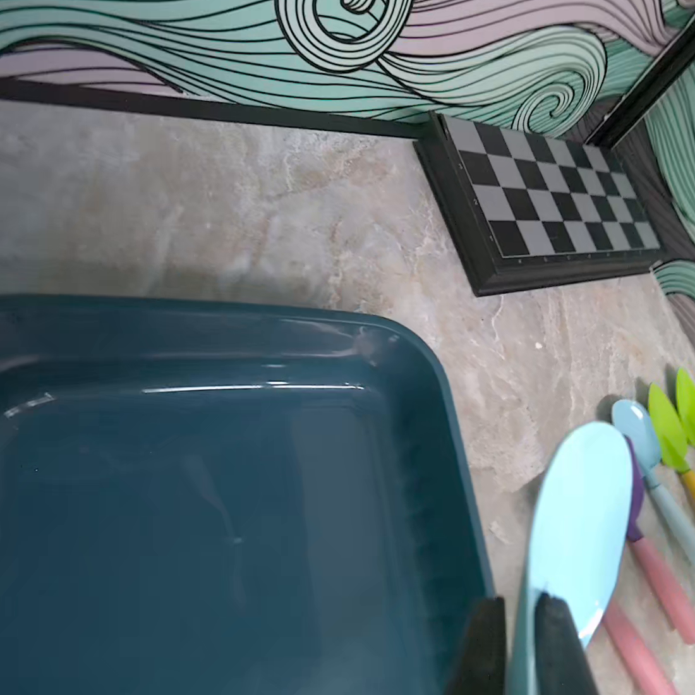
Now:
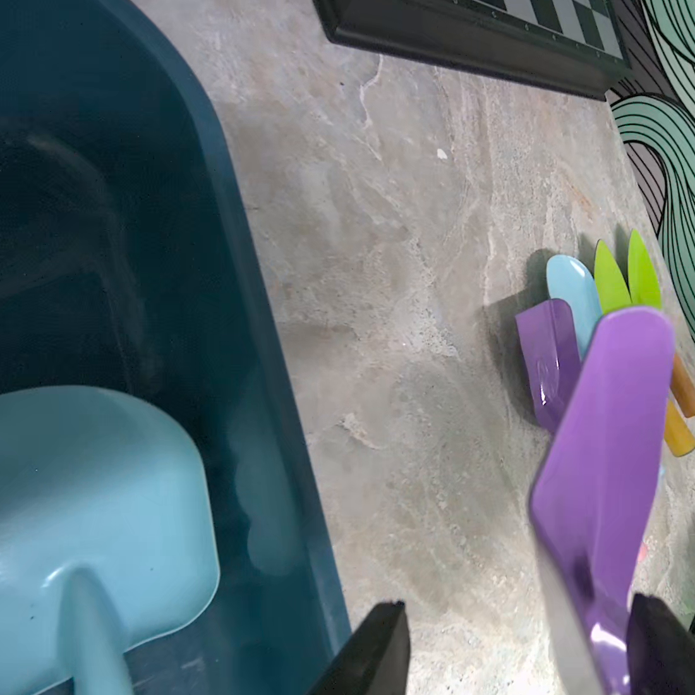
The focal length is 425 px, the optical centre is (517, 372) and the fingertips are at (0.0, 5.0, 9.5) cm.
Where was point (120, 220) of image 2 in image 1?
[389, 413]
